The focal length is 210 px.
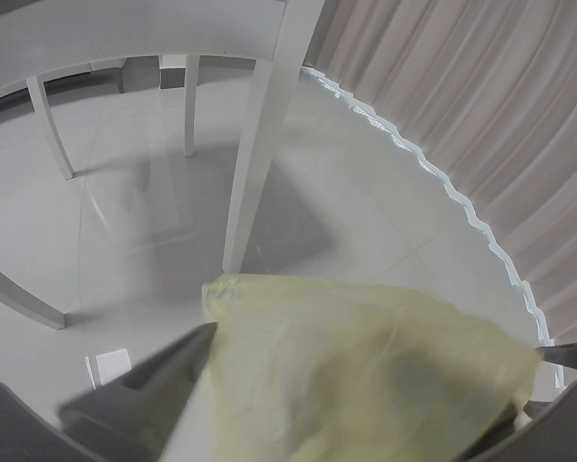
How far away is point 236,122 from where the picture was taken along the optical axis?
705 mm

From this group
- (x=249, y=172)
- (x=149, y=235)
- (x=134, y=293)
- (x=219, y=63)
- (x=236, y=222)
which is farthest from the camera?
(x=219, y=63)

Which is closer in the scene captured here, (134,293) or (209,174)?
(134,293)

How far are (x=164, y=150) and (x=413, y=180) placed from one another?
1.010 meters

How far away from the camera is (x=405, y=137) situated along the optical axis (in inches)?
44.28

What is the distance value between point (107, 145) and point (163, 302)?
50.7 cm

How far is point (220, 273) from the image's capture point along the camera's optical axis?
1.267ft

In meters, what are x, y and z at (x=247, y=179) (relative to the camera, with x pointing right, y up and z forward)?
(-0.040, 0.049, 0.199)

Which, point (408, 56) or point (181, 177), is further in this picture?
point (408, 56)

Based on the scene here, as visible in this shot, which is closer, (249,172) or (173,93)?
(249,172)

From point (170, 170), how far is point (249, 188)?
1.299 ft

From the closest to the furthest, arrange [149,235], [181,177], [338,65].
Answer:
[149,235] < [181,177] < [338,65]

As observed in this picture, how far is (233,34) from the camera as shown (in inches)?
3.53

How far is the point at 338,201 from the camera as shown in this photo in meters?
0.612

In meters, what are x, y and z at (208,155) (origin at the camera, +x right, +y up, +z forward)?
(-0.230, 0.215, 0.558)

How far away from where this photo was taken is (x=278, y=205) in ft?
1.740

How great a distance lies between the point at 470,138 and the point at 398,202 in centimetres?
68.6

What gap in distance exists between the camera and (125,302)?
295 mm

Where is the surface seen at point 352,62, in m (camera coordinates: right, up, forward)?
(0.464, 1.183, 1.195)

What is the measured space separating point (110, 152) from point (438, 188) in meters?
1.374

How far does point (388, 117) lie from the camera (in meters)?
1.187

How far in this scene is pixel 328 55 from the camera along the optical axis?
4.425 ft

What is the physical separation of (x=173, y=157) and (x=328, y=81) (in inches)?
59.56
